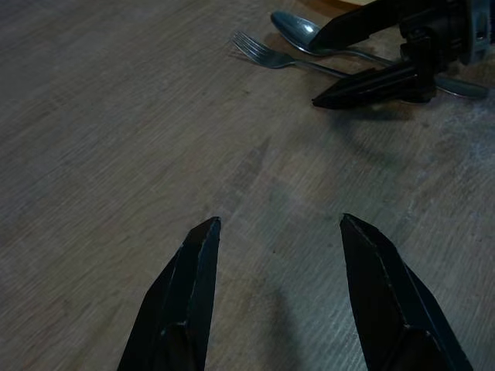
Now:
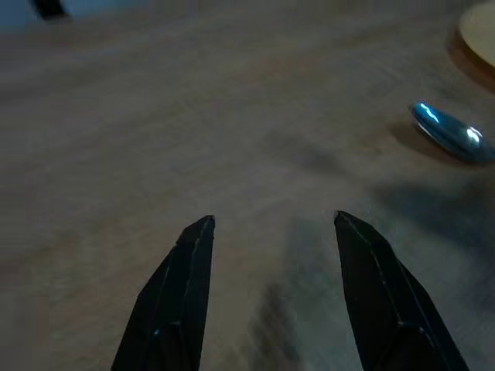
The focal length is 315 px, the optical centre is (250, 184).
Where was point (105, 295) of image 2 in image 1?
[37, 293]
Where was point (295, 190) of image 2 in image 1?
[184, 145]
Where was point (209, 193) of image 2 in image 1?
[107, 173]
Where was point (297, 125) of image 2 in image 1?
[171, 88]
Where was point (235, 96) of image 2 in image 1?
[104, 77]
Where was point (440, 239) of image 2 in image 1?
[309, 145]
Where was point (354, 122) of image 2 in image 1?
[221, 71]
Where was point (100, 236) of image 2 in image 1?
[11, 246]
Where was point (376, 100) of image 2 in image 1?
[235, 47]
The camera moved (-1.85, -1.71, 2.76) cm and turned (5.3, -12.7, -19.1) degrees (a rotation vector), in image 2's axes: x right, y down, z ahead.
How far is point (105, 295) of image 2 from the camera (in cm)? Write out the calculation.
Match in image 1: (37, 293)
Lens distortion: small
With the camera's turn undone = (37, 293) rotated by (-5.3, 12.7, 19.1) degrees = (97, 252)
Disparity in y = 252 − 295 = -43 px
Pixels from centre = 252 − 184 = 68 px
Depth = (focal length × move down − pixels from centre × move ahead) / disparity = (315 × (-1.71) − 68 × 2.76) / (-43) = (-538.65 − 187.68) / (-43) = -726.33 / (-43) = 16.9 cm
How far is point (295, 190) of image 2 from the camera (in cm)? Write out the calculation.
Match in image 1: (184, 145)
Lens distortion: small
With the camera's turn undone = (184, 145) rotated by (-5.3, 12.7, 19.1) degrees = (265, 167)
Disparity in x = 265 − 295 = -30 px
Pixels from centre = 265 − 250 = 15 px
Depth = (focal length × move right − pixels from centre × move ahead) / disparity = (315 × (-1.85) − 15 × 2.76) / (-30) = (-582.75 − 41.4) / (-30) = -624.15 / (-30) = 20.8 cm
